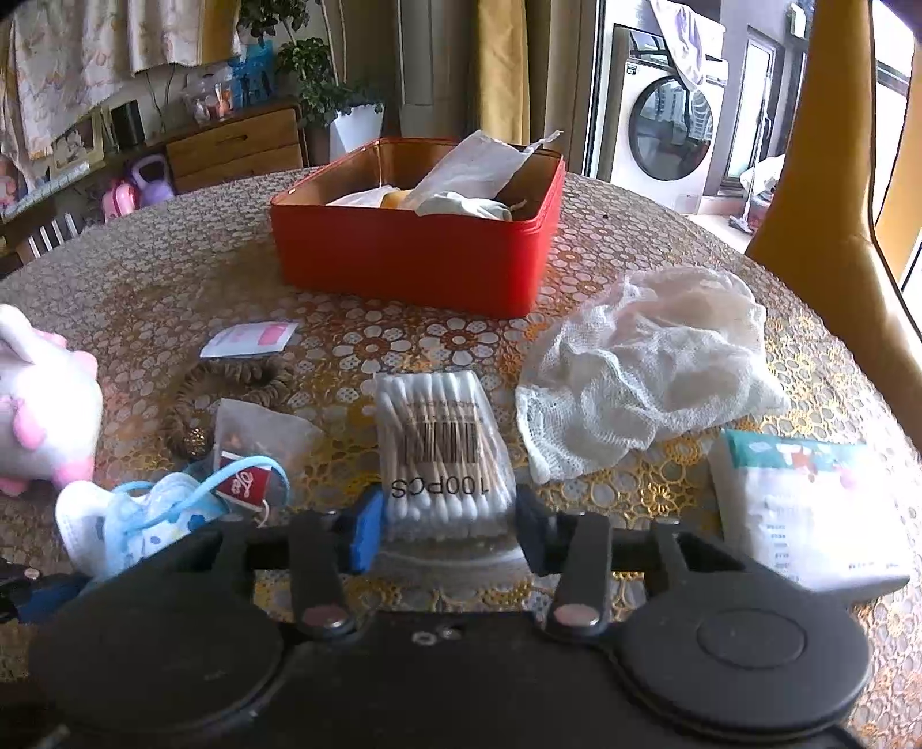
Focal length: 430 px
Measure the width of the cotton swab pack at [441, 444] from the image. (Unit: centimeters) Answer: 4.1 centimeters
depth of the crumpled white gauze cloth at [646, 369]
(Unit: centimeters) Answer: 19.2 centimeters
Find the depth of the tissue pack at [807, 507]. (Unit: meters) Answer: 0.130 meters
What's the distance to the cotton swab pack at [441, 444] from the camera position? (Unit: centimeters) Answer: 13.9 centimeters
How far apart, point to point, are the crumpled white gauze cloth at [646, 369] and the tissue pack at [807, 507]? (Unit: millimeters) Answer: 103 millimeters
